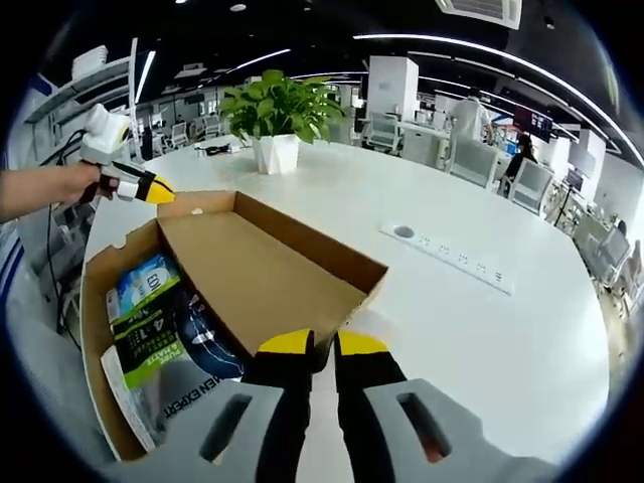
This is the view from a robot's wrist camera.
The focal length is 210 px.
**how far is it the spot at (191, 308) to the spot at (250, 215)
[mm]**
196 mm.

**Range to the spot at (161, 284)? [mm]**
215 mm.

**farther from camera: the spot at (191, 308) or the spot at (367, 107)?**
The spot at (367, 107).

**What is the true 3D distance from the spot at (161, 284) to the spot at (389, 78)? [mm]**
5786 mm.

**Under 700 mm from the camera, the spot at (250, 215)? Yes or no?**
Yes.

